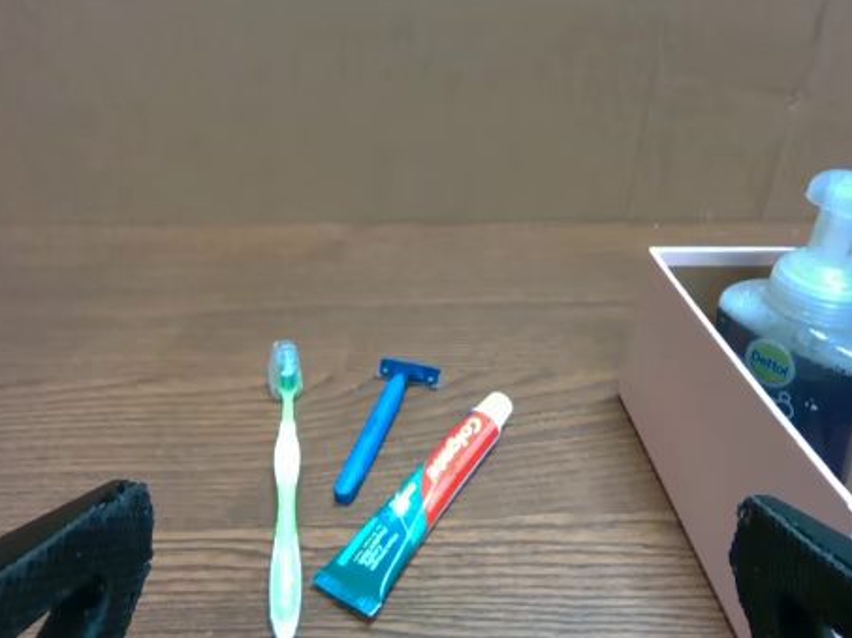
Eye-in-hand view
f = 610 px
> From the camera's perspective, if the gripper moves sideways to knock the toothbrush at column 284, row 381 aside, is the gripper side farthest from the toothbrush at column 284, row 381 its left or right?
Right.
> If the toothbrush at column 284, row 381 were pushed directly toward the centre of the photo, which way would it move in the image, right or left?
Right.
